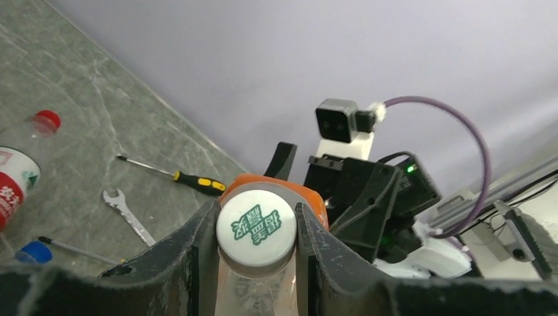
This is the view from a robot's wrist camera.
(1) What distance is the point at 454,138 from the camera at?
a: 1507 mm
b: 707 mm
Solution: b
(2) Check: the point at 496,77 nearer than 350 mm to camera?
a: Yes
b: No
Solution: b
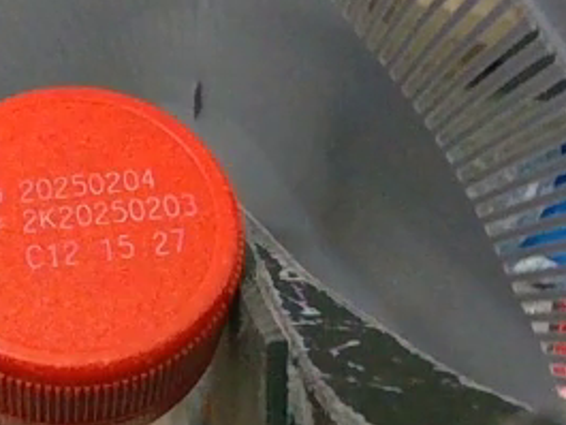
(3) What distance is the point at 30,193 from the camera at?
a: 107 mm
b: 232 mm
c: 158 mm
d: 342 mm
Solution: a
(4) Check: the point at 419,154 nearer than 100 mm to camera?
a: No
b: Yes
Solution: a
